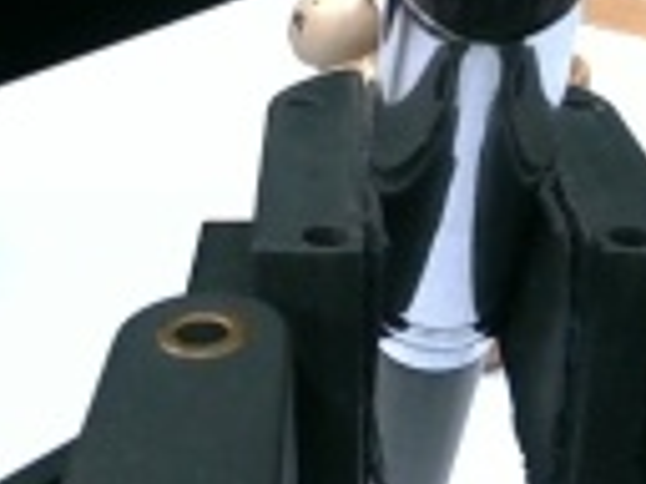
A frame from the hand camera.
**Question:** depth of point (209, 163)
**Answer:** 46.0 cm

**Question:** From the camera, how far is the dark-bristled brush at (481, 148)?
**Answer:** 8.5 cm

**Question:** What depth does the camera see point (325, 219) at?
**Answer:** 8.1 cm

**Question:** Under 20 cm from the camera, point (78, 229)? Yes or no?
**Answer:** No

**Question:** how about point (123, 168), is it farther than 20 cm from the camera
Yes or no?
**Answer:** Yes

